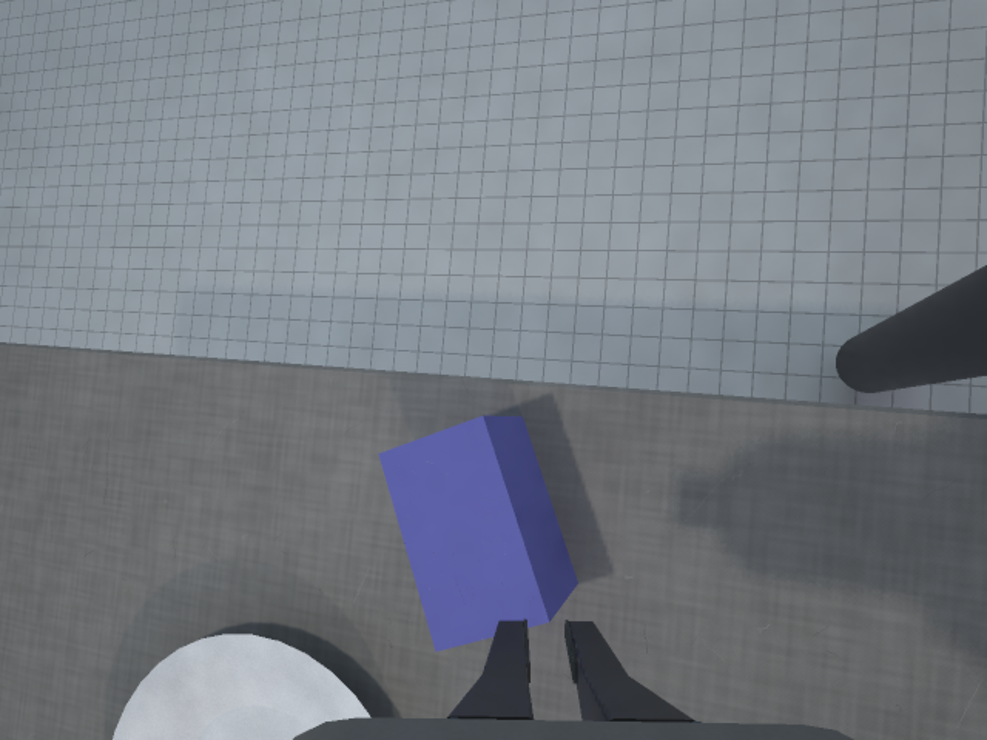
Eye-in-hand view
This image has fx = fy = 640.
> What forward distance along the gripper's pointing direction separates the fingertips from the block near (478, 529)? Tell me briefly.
The block near (478, 529): 0.075m.
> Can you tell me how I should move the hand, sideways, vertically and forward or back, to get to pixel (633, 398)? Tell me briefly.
Approximately 0.044m right, 0.042m up and 0.120m forward.
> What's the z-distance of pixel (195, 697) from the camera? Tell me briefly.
Roughly 0.314m from the viewpoint.
